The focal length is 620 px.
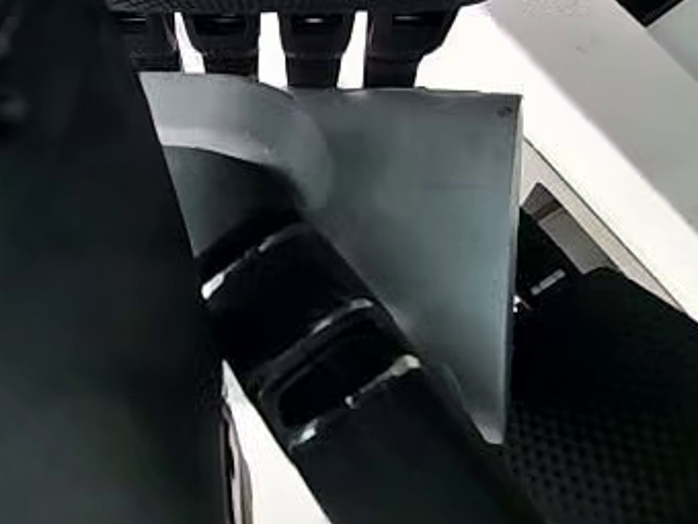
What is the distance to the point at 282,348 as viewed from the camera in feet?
0.291

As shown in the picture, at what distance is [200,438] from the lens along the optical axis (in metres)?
0.069

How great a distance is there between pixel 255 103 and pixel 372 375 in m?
0.047

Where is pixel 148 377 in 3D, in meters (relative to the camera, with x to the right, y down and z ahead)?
(-0.020, 0.011, 0.061)

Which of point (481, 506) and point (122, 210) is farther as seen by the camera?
point (481, 506)

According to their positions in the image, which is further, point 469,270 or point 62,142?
point 469,270

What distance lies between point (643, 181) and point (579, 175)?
0.167 feet

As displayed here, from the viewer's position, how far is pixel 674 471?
10.6 centimetres

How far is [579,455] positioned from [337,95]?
73 mm

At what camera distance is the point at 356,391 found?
0.089 m

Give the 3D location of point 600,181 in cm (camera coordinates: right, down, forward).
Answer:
(10.6, -3.5, 27.5)

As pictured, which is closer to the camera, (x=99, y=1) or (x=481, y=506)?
(x=99, y=1)

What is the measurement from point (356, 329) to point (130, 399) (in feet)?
0.116

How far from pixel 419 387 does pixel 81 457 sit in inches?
1.84

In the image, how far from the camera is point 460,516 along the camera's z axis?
3.65 inches

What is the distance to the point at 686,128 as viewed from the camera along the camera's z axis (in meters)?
0.236

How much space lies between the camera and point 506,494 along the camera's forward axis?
95 mm

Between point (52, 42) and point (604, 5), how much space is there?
0.805 feet

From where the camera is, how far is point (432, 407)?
0.092 m

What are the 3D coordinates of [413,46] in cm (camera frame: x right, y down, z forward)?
(1.2, -4.0, 11.3)

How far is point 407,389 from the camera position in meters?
0.090
